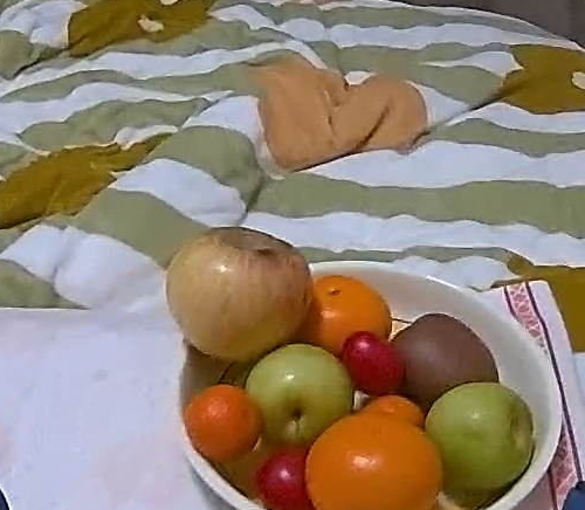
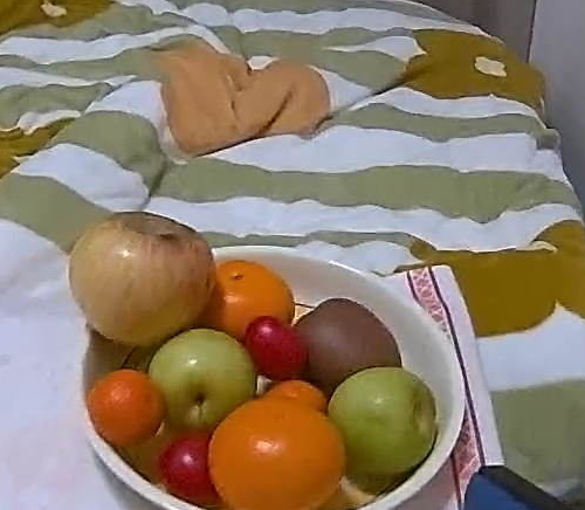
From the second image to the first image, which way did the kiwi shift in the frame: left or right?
right

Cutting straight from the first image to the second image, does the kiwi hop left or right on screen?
left

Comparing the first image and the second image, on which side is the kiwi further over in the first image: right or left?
right

